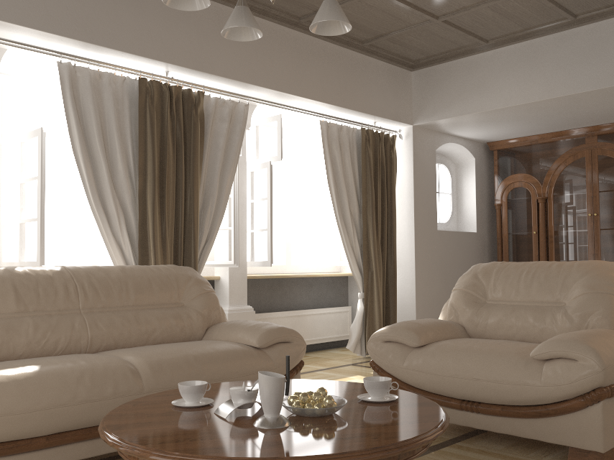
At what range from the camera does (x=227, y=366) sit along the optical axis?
3.18m

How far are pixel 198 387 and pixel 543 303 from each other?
209 cm

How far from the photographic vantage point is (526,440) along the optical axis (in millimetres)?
3177

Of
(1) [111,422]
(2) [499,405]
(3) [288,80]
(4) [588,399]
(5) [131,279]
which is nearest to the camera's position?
(1) [111,422]

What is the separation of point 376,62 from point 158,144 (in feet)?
8.39

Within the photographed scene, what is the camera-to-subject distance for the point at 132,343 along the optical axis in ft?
11.2

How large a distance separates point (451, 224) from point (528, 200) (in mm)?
882

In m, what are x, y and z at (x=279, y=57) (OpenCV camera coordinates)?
(-0.23, -1.41, 5.21)

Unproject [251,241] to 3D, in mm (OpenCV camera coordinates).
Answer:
(-498, 101, 5779)

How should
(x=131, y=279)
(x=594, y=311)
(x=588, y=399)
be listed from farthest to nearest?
(x=131, y=279)
(x=594, y=311)
(x=588, y=399)

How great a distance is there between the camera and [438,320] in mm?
3682

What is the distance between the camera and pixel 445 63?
624cm

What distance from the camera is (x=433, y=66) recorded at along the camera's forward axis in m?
6.34

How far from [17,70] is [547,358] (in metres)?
3.99

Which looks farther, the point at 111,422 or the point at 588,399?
the point at 588,399

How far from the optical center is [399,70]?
637 cm

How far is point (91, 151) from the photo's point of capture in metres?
4.25

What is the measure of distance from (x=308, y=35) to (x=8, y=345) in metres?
3.62

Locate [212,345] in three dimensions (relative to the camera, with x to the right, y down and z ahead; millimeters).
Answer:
(-490, 598, 3302)

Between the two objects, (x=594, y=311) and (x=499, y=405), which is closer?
(x=499, y=405)

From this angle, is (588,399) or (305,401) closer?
(305,401)

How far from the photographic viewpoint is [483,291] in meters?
3.75

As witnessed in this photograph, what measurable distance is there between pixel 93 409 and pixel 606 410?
2.17 meters
